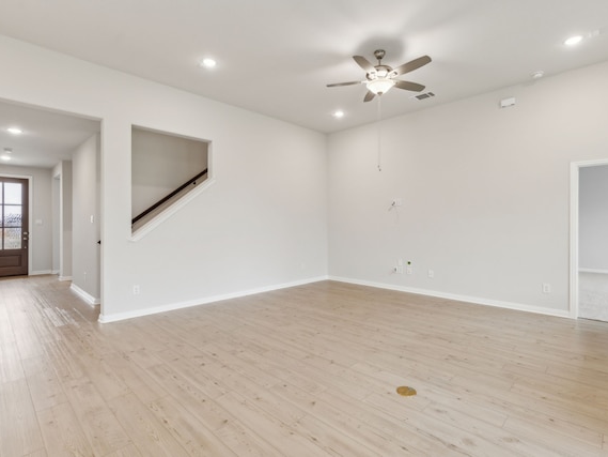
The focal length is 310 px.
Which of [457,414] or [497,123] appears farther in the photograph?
[497,123]

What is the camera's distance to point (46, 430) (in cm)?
198

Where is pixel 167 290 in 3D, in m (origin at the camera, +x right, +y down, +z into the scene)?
(-2.00, 0.91, 4.63)

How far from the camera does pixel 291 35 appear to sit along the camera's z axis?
132 inches

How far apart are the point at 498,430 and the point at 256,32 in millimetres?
3977

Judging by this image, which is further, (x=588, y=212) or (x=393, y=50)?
(x=588, y=212)

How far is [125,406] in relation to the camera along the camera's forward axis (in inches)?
87.2

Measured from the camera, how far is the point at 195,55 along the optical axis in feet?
12.3

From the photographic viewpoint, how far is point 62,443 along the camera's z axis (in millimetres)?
1853

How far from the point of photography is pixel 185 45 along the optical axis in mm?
3555

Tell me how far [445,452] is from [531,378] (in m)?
1.34

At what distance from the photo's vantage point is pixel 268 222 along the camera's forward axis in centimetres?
593

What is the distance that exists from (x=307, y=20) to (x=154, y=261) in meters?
3.61

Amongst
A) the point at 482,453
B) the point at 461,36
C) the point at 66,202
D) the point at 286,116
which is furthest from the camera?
the point at 66,202

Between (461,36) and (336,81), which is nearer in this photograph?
(461,36)

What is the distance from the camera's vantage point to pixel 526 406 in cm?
212

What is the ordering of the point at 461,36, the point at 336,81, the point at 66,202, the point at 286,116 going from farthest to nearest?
the point at 66,202, the point at 286,116, the point at 336,81, the point at 461,36

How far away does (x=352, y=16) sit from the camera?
3.01 m

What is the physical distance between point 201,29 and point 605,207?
9447 millimetres

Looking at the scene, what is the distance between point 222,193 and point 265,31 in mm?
2612

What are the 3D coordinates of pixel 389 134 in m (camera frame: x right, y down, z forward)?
(1.66, -1.82, 5.96)

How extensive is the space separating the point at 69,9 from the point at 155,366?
3400 millimetres

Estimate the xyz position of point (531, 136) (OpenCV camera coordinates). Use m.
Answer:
(3.24, -1.31, 4.32)
